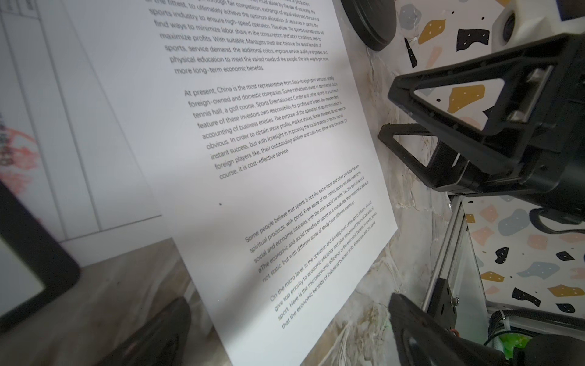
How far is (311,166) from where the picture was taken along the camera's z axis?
0.520ft

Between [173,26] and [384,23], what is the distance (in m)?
0.239

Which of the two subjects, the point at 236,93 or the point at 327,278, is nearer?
the point at 236,93

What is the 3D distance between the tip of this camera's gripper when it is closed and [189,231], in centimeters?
5.8

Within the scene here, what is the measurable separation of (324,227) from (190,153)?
4.19 inches

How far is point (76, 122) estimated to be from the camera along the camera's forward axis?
0.260 feet

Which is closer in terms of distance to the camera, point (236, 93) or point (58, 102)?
point (58, 102)

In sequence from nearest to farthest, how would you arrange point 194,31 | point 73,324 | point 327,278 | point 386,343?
point 73,324
point 194,31
point 327,278
point 386,343

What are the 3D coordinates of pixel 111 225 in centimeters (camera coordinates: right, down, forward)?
(-7.1, 1.2, 8.2)

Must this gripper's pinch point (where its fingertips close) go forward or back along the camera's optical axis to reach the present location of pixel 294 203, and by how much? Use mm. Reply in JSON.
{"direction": "forward", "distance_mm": 50}

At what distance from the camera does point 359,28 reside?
0.223m

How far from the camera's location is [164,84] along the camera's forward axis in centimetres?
10.0

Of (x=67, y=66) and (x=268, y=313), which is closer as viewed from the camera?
(x=67, y=66)

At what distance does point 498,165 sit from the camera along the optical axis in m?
0.111

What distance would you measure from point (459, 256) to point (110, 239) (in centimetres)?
50.3

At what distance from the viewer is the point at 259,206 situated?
126mm

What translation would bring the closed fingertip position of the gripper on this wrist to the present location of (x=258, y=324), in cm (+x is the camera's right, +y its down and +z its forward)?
(-1.7, 2.0, 2.3)

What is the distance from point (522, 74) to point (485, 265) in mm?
513

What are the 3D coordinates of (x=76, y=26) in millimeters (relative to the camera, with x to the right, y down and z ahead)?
(-85, -63, 82)

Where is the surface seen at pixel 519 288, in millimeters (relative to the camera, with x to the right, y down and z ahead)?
(496, 189, 434)

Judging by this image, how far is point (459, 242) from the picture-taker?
0.391 metres

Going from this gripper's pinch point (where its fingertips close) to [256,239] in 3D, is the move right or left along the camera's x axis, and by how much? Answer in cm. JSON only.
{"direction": "left", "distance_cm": 1.8}

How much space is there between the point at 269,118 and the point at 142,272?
106 millimetres

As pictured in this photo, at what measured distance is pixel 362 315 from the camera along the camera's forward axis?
0.180 metres

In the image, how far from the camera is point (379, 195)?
0.722ft

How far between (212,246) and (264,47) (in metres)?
0.128

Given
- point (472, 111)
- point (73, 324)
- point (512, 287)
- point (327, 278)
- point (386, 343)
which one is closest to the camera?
point (73, 324)
